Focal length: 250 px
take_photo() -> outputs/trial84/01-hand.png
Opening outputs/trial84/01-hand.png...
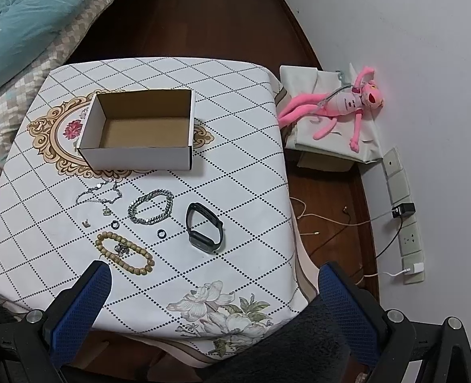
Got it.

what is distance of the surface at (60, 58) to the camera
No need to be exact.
52 cm

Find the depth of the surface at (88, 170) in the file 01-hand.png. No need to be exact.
38 cm

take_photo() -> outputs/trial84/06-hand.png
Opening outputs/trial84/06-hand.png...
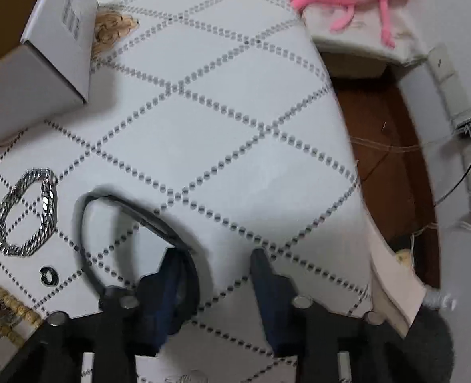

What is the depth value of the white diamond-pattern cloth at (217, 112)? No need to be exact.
14 cm

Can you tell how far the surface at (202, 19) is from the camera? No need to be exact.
15 cm

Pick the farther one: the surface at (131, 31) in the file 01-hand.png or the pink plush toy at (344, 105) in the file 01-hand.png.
the surface at (131, 31) in the file 01-hand.png

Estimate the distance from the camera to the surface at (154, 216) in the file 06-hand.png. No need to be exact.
13 cm

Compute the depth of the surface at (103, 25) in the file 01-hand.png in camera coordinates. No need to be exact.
124 cm

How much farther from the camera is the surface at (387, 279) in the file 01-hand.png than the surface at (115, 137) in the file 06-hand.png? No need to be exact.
57 cm

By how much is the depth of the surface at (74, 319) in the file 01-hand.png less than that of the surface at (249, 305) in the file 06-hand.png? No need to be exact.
6 cm

